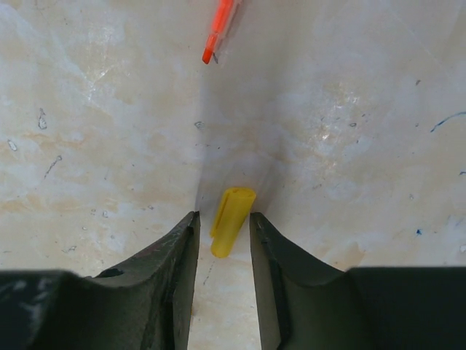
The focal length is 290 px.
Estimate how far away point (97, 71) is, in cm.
12.5
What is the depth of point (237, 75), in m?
0.120
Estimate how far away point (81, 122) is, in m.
0.137
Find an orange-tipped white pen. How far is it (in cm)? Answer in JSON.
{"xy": [220, 17], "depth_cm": 10.7}
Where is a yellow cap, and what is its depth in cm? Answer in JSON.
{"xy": [237, 202], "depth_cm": 14.2}
